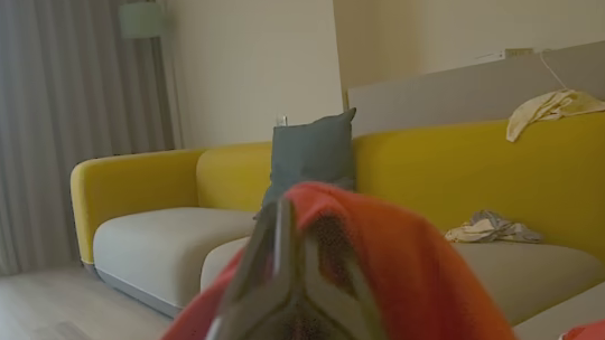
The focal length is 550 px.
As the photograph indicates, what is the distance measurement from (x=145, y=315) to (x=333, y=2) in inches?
61.26

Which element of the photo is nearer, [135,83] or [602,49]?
[602,49]

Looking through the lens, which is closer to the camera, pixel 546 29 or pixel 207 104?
pixel 546 29

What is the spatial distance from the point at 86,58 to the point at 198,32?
77.8cm

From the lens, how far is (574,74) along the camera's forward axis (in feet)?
5.163

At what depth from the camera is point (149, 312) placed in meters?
2.270

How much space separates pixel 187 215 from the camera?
2.425 metres

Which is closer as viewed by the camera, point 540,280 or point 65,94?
point 540,280

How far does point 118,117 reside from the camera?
368.6 cm

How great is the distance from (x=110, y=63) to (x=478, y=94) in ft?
8.690

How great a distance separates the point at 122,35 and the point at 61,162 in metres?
0.922

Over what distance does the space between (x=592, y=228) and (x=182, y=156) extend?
2.156m

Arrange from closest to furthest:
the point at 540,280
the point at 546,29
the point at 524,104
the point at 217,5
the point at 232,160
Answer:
the point at 540,280 < the point at 524,104 < the point at 546,29 < the point at 232,160 < the point at 217,5

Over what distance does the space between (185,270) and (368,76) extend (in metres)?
1.232

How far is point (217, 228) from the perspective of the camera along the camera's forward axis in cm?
204.2

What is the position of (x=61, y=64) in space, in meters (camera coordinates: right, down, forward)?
(-1.533, -0.673, 3.473)

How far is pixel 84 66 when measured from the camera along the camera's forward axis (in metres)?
3.549

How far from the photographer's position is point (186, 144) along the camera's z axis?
378.0 cm

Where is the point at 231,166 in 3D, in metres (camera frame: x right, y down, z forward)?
(-0.349, -0.020, 2.687)

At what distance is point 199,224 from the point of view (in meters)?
2.172

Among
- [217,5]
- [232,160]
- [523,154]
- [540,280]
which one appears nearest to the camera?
[540,280]

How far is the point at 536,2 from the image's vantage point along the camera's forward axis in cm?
200.8

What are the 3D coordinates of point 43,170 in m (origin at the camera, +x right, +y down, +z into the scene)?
(-1.614, 0.002, 3.430)
